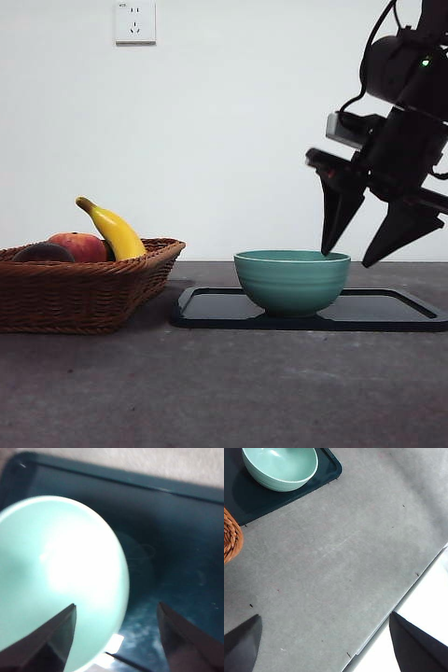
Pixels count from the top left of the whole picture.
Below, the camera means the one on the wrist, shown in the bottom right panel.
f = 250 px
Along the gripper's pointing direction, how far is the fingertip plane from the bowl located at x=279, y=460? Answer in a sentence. The forward distance from the fingertips along the tool axis to the bowl located at x=279, y=460 is 37.1 cm.
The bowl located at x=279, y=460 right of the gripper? Nope.
